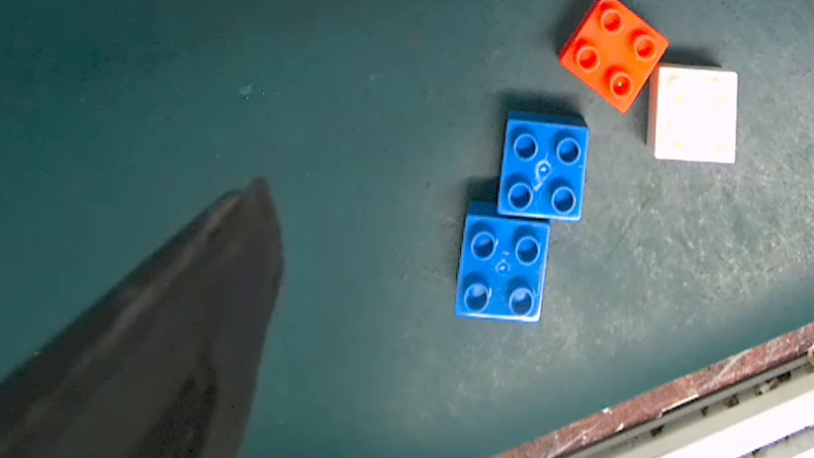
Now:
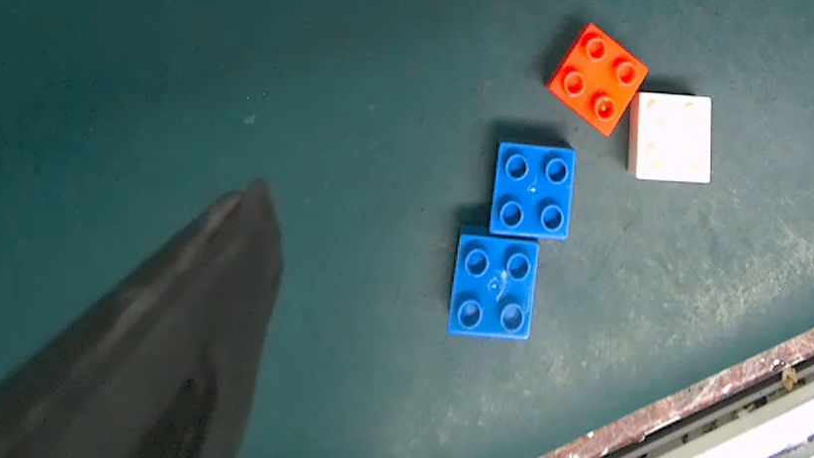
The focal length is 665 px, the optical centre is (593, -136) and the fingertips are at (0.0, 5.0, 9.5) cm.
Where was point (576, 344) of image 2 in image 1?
[590, 321]
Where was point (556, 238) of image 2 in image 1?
[568, 219]
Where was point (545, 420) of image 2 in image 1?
[558, 395]
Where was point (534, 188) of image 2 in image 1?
[544, 168]
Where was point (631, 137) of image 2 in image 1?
[650, 112]
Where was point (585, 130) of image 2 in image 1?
[600, 103]
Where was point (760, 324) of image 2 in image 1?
[785, 304]
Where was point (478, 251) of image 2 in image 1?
[485, 233]
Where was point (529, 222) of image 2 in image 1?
[539, 202]
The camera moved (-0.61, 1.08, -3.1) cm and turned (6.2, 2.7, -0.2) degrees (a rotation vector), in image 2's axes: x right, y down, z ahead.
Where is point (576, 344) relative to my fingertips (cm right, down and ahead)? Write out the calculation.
Same point in image 1: (590, 321)
Lens distortion: small
Corrected for the turn = (590, 321) rotated by (-6.2, -2.7, 0.2) degrees = (555, 437)
Disparity in y = 437 - 344 = 93 px
Pixels from centre = 437 - (-136) = 573 px
Depth = (focal length * move down - pixels from centre * move ahead) / disparity = (665 * 1.08 - 573 * (-3.1)) / 93 = (718.2 - (-1776.3)) / 93 = 2494.5 / 93 = 26.8 cm
Right of the camera: about -0.7 cm
Down from the camera: about 18.1 cm
Offset = (right, down, depth) - fingertips = (-0.7, 18.1, 26.8) - (0.0, 5.0, 9.5) = (-0.7, 13.1, 17.3) cm
If I closed now, would that point be between the fingertips? no
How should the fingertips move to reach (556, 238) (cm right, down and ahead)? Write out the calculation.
Same point in image 1: (568, 219)
Lens distortion: small
Corrected for the turn = (568, 219) rotated by (-6.2, -2.7, 0.2) degrees = (532, 319)
Disparity in y = 319 - 238 = 81 px
Pixels from centre = 319 - (-136) = 455 px
Depth = (focal length * move down - pixels from centre * move ahead) / disparity = (665 * 1.08 - 455 * (-3.1)) / 81 = (718.2 - (-1410.5)) / 81 = 2128.7 / 81 = 26.3 cm
Right of the camera: about -1.5 cm
Down from the camera: about 13.9 cm
Offset = (right, down, depth) - fingertips = (-1.5, 13.9, 26.3) - (0.0, 5.0, 9.5) = (-1.5, 8.9, 16.8) cm
If I closed now, would that point be between the fingertips? no
